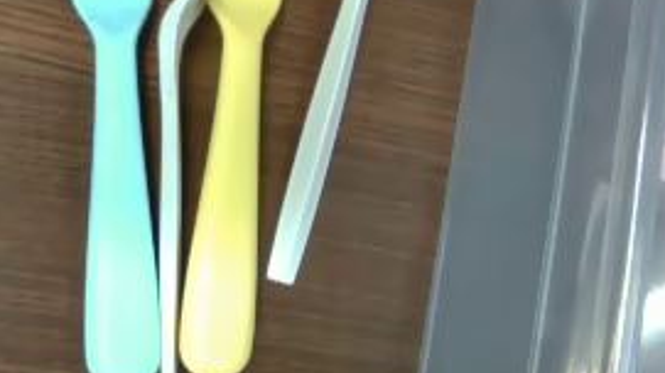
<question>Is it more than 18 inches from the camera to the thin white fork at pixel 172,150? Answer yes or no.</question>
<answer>no</answer>
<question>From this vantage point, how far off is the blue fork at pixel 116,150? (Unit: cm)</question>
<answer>22.6 centimeters</answer>
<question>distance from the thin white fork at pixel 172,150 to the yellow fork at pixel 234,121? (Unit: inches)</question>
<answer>0.8 inches</answer>
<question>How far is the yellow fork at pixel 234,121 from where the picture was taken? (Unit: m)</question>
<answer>0.240 meters</answer>
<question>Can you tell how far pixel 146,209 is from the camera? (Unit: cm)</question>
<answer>22.8 centimeters</answer>
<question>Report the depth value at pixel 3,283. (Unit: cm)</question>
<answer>21.7 centimeters</answer>
